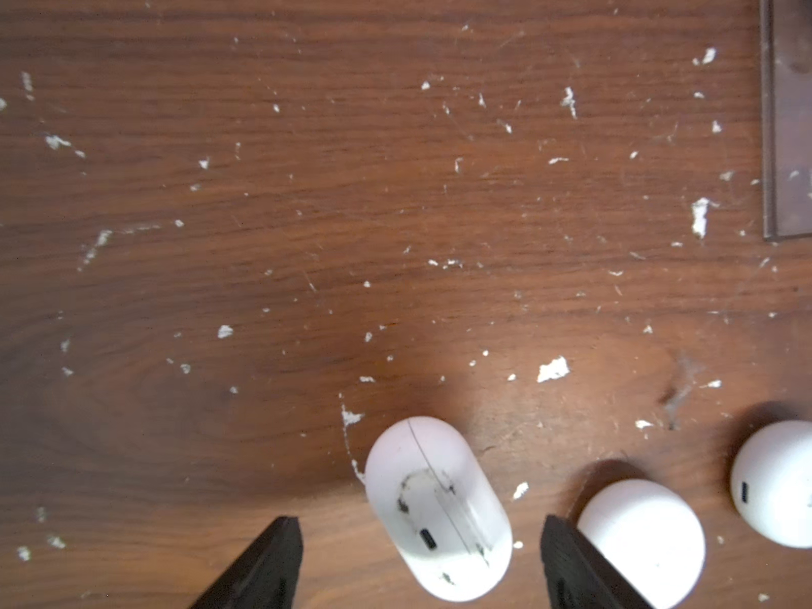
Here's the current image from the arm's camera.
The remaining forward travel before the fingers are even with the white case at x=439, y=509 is 1 cm.
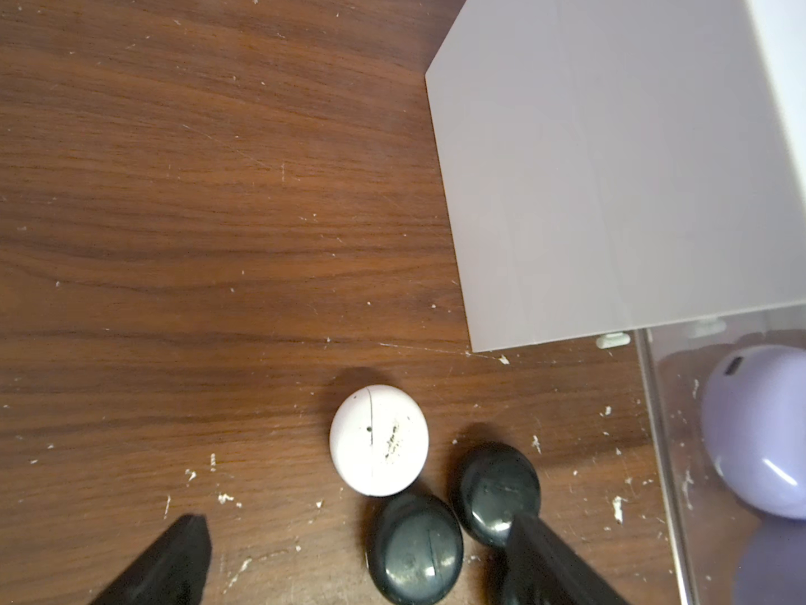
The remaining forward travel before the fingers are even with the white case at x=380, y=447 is 7 cm.
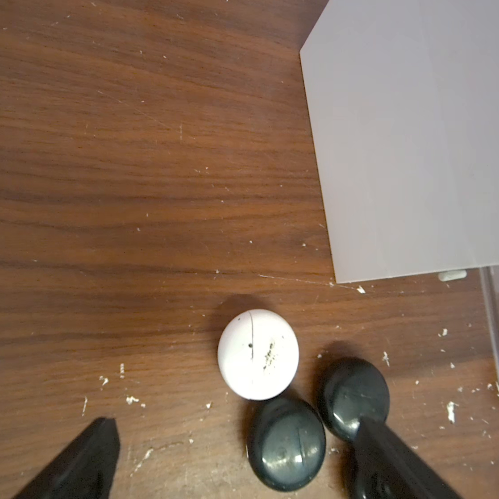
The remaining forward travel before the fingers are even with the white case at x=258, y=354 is 7 cm.
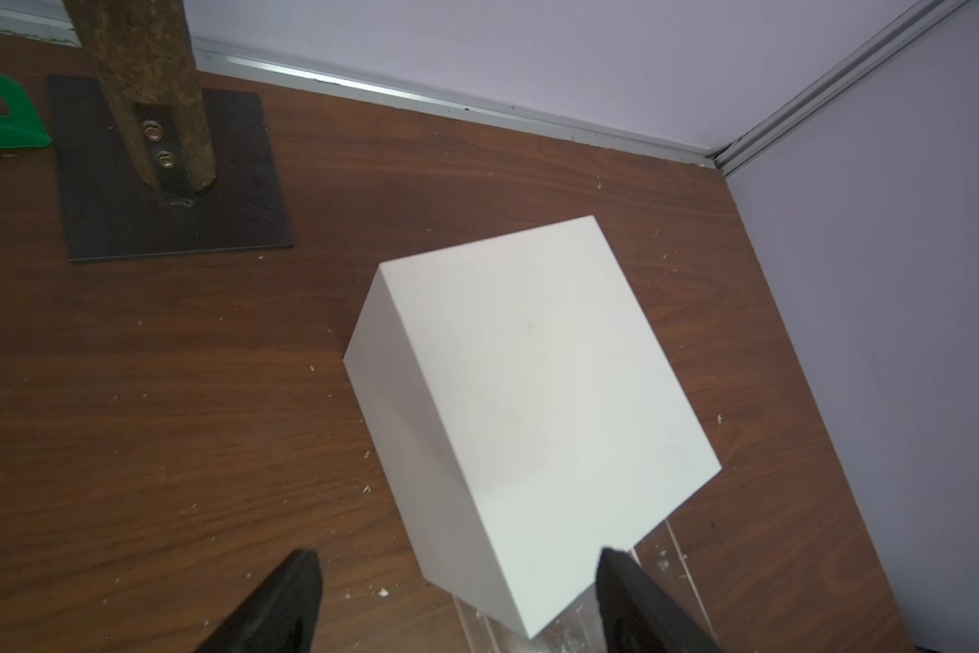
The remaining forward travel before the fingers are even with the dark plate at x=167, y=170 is 23 cm.
